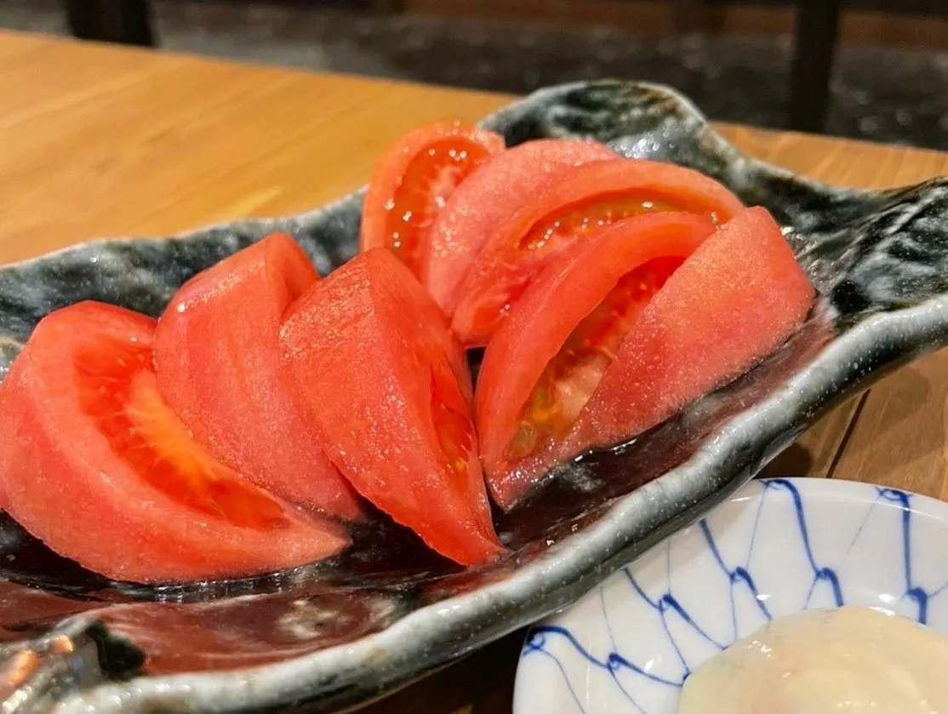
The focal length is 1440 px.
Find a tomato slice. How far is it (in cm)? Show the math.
Position in the image: (392, 402)
Endpoints: (335, 271), (466, 564)
Apparent size = sqrt((466 - 335)**2 + (564 - 271)**2) = 321 px
Real size ~ 6.1 cm
Distance from the camera = focal length * real size / apparent size = 1440 * 6.1 / 321 = 27.4 cm
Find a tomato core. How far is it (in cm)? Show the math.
Position in the image: (163, 439)
Endpoints: (77, 354), (284, 526)
Apparent size = sqrt((284 - 77)**2 + (526 - 354)**2) = 269 px
Real size ~ 5.2 cm
Distance from the camera = focal length * real size / apparent size = 1440 * 5.2 / 269 = 27.8 cm
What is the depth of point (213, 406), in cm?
28.4
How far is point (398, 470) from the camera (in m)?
0.265
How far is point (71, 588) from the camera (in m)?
0.269
